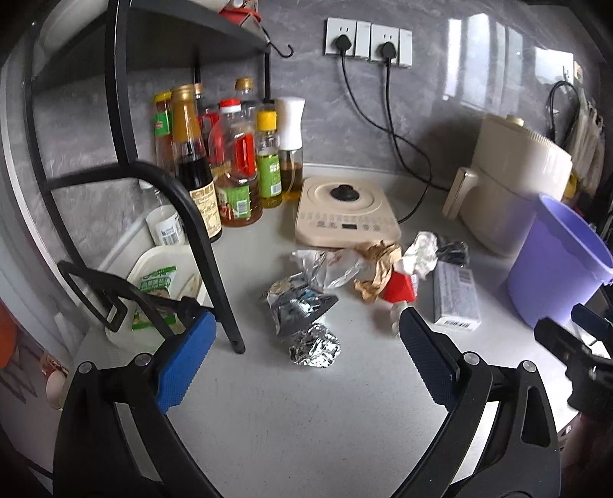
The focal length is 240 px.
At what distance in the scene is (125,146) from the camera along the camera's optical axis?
92 millimetres

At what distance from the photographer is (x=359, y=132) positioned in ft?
1.495

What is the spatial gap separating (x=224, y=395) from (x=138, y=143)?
37.3cm

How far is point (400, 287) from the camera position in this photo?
271 mm

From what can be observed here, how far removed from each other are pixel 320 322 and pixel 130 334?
0.752 ft

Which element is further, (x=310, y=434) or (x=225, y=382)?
(x=225, y=382)

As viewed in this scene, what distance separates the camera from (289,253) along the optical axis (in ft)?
1.162

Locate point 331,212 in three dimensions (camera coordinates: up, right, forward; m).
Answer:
(0.058, 0.043, 0.398)

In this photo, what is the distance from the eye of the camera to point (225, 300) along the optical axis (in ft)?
0.563

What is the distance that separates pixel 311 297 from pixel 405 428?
171 mm

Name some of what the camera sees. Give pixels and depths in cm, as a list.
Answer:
- foil ball [314, 349]: 20.7 cm
- worktop [287, 421]: 17.4 cm

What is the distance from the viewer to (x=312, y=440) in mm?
159

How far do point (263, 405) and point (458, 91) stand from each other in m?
0.645

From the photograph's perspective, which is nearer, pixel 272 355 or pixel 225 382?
pixel 225 382

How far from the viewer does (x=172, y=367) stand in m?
0.065

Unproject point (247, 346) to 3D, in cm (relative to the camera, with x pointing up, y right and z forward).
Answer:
(-10.9, -6.4, 23.5)

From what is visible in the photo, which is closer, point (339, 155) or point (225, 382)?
point (225, 382)

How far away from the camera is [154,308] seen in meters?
0.184
